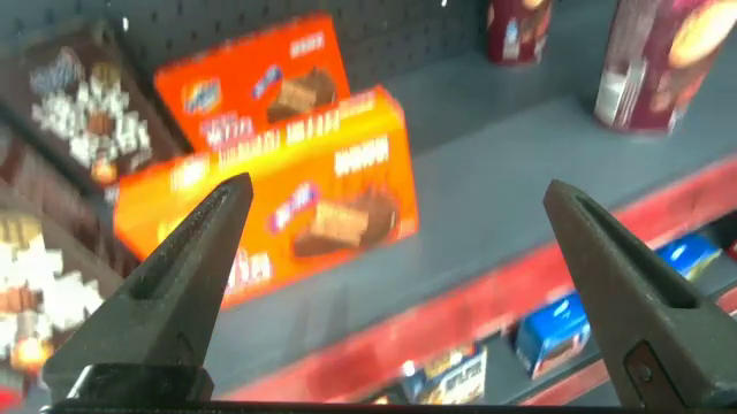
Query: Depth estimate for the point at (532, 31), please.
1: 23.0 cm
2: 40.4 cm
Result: 2
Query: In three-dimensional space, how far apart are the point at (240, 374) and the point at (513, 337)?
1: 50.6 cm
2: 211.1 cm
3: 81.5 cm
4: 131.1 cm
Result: 1
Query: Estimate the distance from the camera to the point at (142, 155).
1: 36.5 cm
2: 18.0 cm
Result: 1
